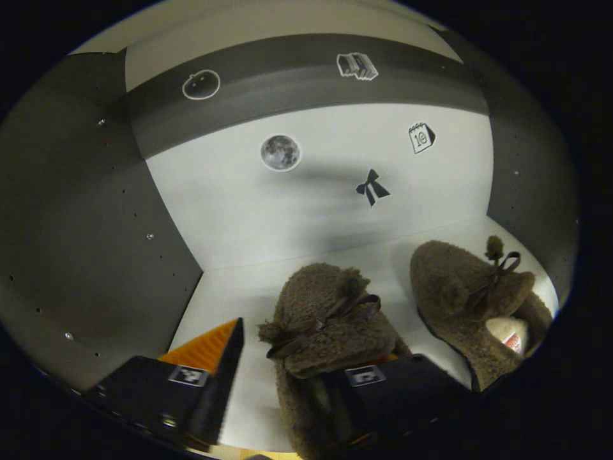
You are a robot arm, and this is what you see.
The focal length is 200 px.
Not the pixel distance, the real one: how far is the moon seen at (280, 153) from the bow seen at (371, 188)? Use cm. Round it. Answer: 12 cm
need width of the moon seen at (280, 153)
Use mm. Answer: 44 mm
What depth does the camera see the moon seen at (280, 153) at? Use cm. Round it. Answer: 21 cm
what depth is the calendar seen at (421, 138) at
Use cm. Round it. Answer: 19 cm
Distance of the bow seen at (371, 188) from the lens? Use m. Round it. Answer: 0.24 m
